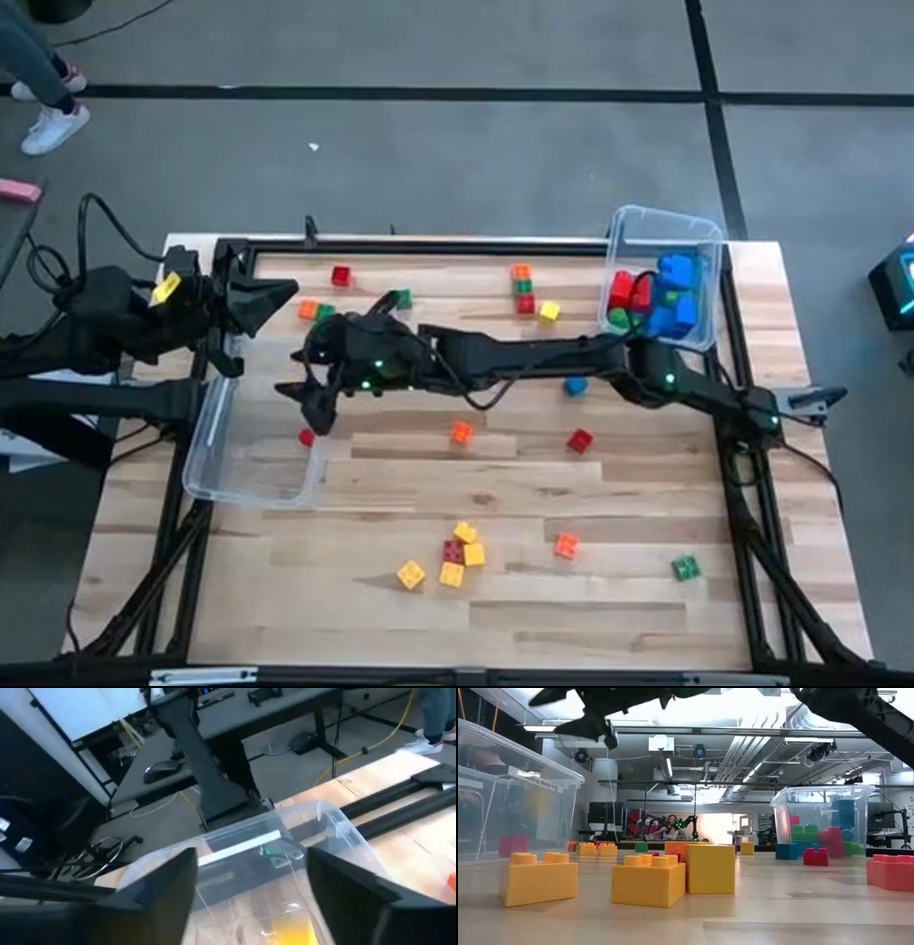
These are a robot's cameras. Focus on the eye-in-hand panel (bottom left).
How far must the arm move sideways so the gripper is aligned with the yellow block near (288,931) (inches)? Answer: right 2.5
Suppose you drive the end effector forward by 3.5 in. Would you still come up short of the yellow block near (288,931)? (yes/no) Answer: yes
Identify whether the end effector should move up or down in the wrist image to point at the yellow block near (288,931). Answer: down
